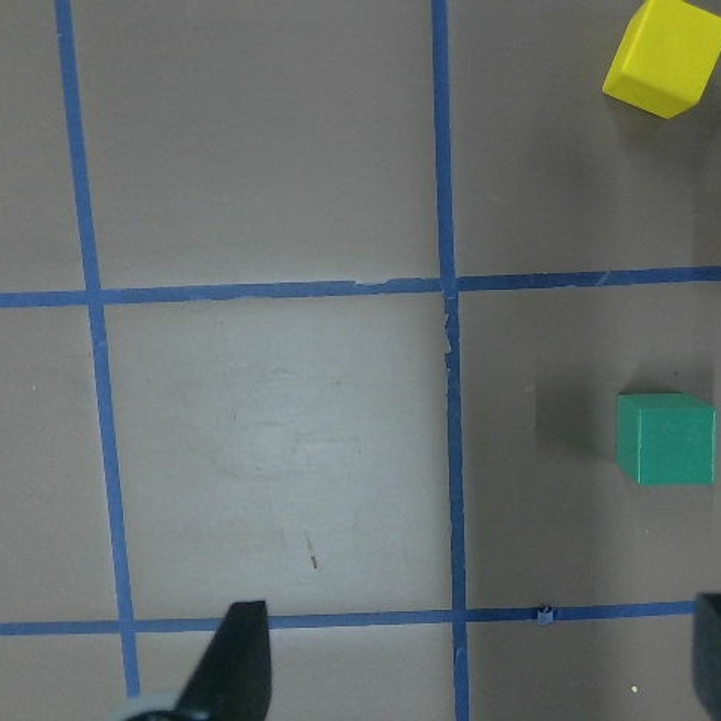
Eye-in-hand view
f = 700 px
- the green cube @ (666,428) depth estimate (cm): 43.2
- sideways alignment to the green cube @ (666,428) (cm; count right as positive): 13.7
